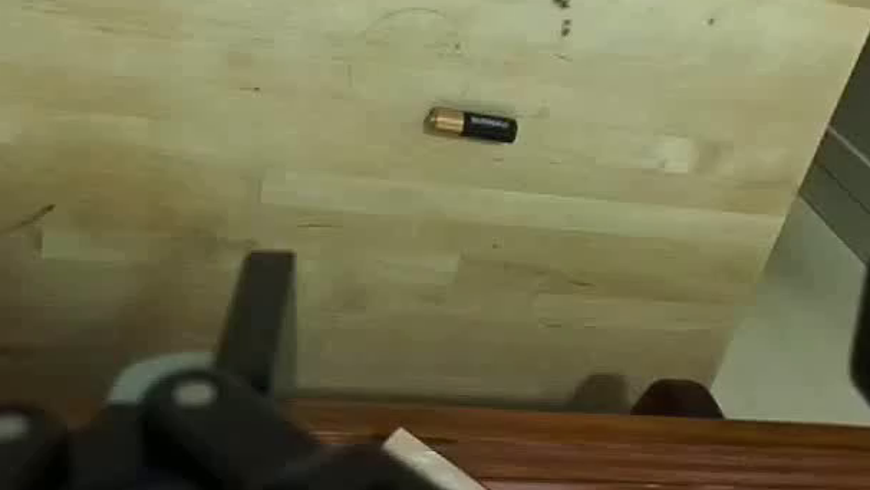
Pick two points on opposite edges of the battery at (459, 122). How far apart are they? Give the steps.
Physical size ≈ 5.5 cm
Edges: (423, 118), (518, 131)
Size in pixels = √((518 − 423)² + (131 − 118)²) = 96 px
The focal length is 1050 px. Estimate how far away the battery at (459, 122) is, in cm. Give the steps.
Distance = focal length × physical size ÷ size in pixels = 1050 × 5.5 ÷ 96 = 60.2 cm
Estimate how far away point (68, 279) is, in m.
0.603
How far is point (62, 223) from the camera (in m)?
0.583
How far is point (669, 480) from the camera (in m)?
0.544
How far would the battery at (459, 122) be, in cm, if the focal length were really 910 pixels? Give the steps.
Distance = focal length × physical size ÷ size in pixels = 910 × 5.5 ÷ 96 = 52.1 cm
